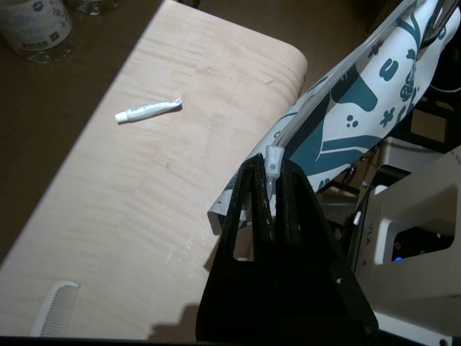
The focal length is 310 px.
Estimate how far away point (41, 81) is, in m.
0.339
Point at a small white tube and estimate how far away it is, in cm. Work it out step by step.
Position in the image: (144, 111)
Opposite edges: (115, 119), (181, 101)
Span in pixels = √((181 − 115)² + (119 − 101)²) = 68 px
Real span ≈ 7.1 cm
Distance from the camera = focal length × real span ÷ span in pixels = 310 × 7.1 ÷ 68 = 32.4 cm
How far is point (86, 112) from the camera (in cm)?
33.6
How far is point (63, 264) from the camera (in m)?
0.282
